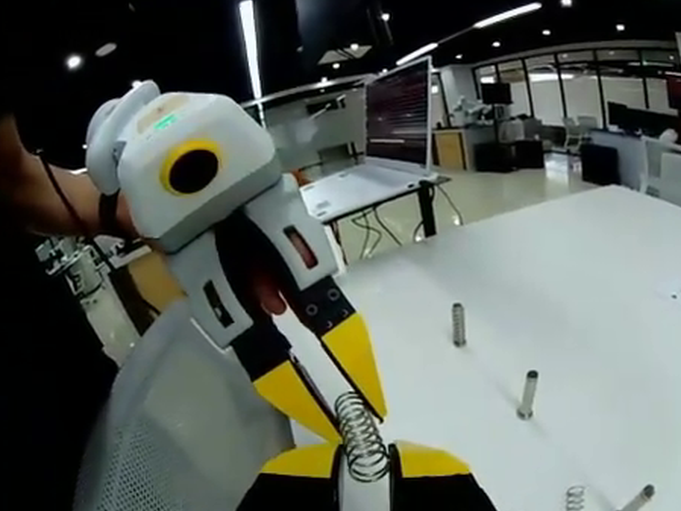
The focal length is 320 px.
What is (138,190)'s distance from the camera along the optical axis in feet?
0.364

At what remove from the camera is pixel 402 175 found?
65.6 cm

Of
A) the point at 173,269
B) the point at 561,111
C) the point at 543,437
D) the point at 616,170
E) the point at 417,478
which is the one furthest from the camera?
the point at 561,111

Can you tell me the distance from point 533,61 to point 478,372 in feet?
21.266

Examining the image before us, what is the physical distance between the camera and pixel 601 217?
23.99 inches

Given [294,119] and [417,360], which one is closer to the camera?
[417,360]

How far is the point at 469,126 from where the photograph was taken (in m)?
4.677

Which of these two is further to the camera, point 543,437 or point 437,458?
point 543,437

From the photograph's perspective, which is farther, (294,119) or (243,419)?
(294,119)

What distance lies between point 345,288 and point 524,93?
629.8cm

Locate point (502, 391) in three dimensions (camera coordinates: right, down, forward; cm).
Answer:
(16.9, 13.8, 28.1)

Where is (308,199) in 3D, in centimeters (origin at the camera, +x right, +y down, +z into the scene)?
(-7.1, -12.6, 70.7)

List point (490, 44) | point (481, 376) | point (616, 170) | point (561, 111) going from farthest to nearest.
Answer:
point (490, 44), point (561, 111), point (616, 170), point (481, 376)

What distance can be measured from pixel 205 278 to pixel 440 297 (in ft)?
1.301

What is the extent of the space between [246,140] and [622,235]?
0.749m

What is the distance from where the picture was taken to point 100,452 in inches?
5.75

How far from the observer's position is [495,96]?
175.66 inches

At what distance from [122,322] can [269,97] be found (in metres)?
4.823

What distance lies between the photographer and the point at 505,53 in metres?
4.697

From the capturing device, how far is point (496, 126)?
4.524m

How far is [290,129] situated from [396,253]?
5975mm

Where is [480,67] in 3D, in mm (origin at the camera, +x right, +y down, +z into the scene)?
(2662, -3908, 5228)

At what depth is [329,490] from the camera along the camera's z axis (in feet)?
0.222
